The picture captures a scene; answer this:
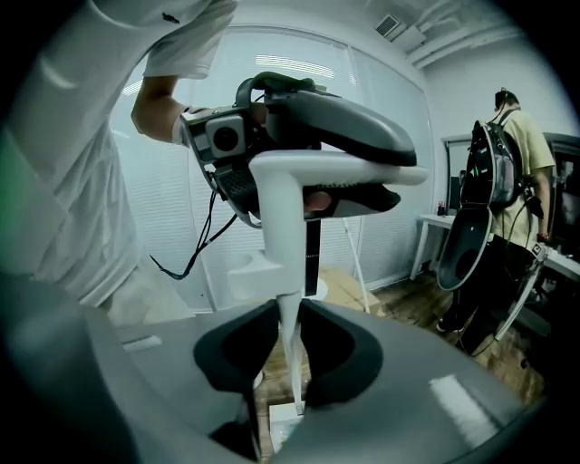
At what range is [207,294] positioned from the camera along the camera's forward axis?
36.58 inches

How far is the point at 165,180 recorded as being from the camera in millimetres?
676

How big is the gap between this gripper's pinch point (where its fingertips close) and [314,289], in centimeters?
67.3

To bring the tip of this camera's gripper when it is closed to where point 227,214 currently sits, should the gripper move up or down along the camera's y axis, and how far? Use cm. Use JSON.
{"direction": "up", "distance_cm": 17.3}

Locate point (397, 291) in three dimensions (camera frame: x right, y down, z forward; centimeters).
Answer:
(114.5, 60.6, 114.6)

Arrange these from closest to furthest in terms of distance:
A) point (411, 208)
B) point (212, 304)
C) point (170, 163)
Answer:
point (170, 163) → point (212, 304) → point (411, 208)

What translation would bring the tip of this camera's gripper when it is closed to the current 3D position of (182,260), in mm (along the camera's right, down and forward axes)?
(-751, 141, 725)

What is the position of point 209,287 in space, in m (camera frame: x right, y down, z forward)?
(-0.594, 0.411, 0.916)

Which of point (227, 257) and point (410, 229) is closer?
point (227, 257)

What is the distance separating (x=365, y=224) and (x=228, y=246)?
1050mm

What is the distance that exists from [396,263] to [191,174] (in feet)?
6.593

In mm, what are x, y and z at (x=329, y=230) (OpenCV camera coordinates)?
(300, -21, 969)

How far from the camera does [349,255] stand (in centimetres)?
106.7

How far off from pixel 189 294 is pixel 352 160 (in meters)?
1.292

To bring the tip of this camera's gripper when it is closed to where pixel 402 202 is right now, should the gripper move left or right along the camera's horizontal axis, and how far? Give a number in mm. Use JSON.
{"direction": "right", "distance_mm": 1109}

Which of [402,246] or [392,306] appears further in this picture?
[402,246]

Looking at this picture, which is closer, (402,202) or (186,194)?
(186,194)

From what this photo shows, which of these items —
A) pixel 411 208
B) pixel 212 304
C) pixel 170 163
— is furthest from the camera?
pixel 411 208

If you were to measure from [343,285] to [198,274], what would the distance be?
1000 millimetres

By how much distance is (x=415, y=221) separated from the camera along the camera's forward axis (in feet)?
3.873

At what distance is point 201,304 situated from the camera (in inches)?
37.22

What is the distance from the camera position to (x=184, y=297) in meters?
0.905

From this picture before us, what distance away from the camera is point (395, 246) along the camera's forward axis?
3.900 feet

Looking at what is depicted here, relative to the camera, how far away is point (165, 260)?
806 mm

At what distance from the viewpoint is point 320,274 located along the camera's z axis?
36.27 inches

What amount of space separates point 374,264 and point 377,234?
12.14 inches

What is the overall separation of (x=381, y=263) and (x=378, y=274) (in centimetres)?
12.7
